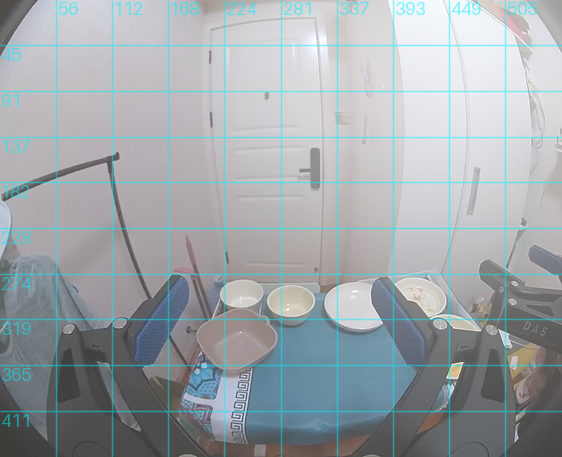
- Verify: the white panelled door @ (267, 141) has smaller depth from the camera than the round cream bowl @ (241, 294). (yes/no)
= No.
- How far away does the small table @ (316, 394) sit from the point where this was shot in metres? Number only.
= 0.33
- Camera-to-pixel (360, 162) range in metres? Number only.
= 1.21
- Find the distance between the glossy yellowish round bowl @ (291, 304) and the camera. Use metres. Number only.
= 0.60
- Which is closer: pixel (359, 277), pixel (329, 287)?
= pixel (359, 277)
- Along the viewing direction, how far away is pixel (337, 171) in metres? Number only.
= 1.51
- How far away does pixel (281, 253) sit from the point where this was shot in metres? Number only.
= 1.80
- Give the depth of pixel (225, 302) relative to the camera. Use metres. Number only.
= 0.56
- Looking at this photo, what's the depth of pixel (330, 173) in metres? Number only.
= 1.52
